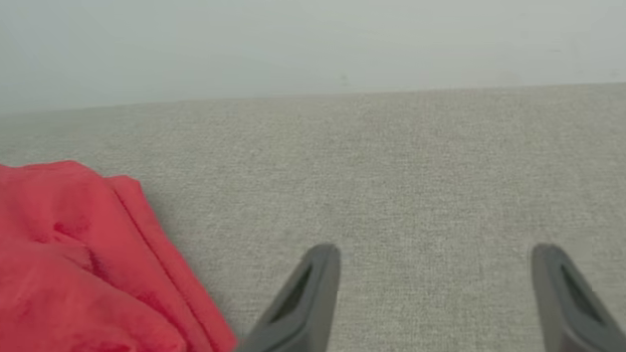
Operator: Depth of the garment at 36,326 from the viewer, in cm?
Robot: 19.1cm
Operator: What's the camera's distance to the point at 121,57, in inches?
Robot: 26.2in
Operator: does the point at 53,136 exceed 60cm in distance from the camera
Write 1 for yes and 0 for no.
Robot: 0
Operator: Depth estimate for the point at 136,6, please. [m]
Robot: 0.626m
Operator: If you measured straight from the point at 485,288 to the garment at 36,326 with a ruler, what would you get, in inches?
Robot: 7.1in
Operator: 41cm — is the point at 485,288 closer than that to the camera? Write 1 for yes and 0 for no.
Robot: 1
